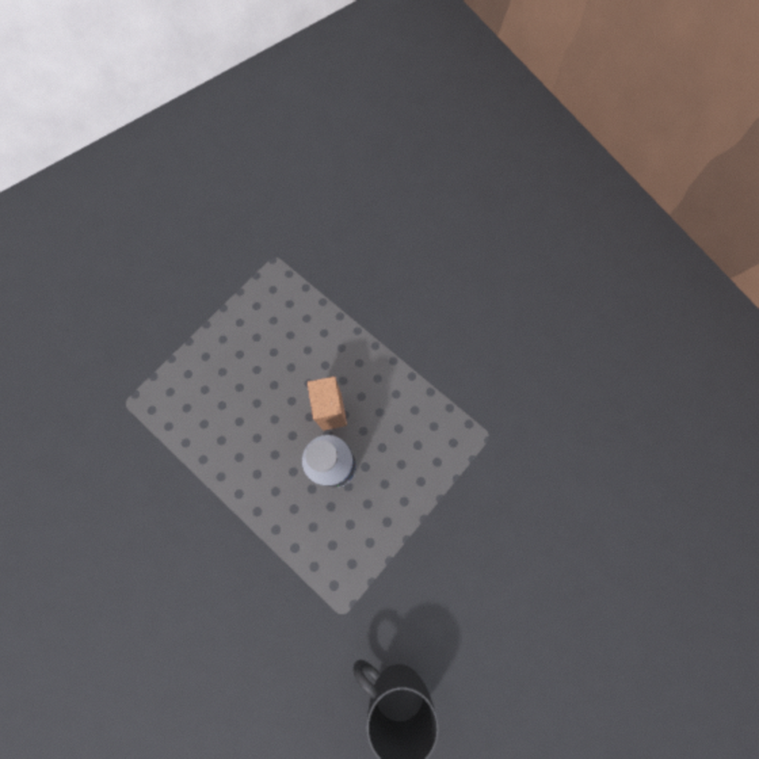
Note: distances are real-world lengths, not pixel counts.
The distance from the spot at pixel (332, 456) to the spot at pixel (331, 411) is 9 centimetres.
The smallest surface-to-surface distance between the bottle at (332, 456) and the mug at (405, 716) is 19 centimetres.
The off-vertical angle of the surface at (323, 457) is 90°.
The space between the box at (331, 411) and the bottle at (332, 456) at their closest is 2 centimetres.
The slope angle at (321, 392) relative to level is 0°.
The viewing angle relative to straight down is 14°.
